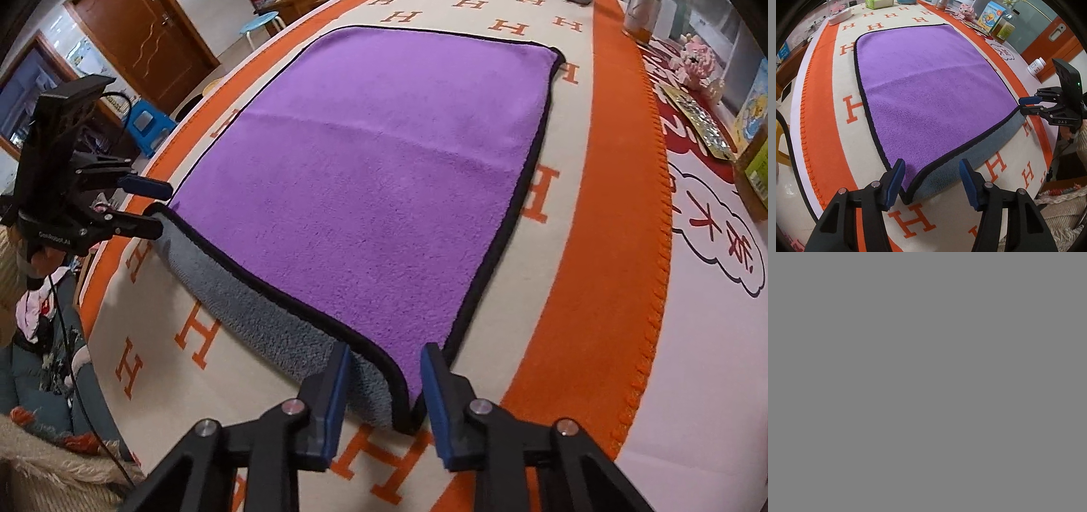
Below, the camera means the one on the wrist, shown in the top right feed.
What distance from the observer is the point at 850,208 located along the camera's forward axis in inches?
1.99

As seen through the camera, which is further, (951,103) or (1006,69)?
(1006,69)

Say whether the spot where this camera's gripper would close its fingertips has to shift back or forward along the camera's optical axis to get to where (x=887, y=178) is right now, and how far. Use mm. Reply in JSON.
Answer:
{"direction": "back", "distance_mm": 51}

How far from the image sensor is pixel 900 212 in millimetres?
120

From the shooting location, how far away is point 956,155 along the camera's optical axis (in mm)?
134

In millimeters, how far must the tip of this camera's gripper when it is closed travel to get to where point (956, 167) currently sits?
31

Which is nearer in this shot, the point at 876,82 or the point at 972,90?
the point at 876,82

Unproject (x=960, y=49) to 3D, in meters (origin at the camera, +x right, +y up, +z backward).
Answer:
(0.072, 0.198, -0.230)

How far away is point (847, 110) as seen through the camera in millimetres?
139

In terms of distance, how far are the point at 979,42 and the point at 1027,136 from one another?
0.314 m

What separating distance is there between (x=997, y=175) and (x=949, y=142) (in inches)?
4.06

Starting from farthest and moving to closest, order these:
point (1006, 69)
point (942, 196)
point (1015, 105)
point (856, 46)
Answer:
point (1006, 69), point (1015, 105), point (856, 46), point (942, 196)

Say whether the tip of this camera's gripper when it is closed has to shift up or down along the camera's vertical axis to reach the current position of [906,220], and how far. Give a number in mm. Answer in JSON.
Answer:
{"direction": "down", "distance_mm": 77}

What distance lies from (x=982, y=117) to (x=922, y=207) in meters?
0.161

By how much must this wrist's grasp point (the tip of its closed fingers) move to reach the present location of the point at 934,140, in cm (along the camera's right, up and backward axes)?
(0.5, 2.2, -2.2)

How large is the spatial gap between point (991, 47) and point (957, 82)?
0.933ft

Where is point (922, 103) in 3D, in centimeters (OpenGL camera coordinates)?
(-1.2, 4.0, -16.4)

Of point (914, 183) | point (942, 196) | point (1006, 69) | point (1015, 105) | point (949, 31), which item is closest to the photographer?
point (914, 183)

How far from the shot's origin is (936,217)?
127 millimetres

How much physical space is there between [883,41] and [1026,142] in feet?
1.259

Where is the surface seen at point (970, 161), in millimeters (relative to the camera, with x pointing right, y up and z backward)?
(49, -38, -142)

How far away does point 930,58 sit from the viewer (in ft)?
0.639

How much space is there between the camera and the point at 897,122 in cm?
14.8

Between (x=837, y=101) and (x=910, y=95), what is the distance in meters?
0.117

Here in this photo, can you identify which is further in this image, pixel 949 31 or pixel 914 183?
pixel 949 31

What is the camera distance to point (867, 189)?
6.5cm

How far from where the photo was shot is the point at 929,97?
17.0cm
